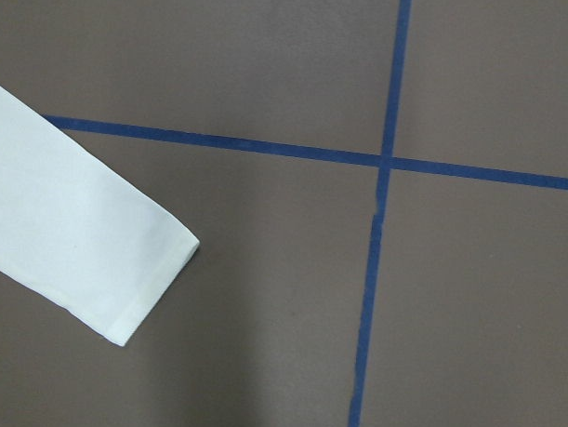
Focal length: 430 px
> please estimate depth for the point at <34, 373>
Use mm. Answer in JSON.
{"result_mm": 372}
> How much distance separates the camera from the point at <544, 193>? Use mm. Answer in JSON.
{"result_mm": 367}
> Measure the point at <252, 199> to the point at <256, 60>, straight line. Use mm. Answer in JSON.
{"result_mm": 119}
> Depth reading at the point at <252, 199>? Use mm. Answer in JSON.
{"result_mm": 370}
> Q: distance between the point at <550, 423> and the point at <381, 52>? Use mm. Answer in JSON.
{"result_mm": 353}
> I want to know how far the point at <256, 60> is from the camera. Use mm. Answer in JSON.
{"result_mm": 368}
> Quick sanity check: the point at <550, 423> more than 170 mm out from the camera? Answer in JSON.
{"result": true}
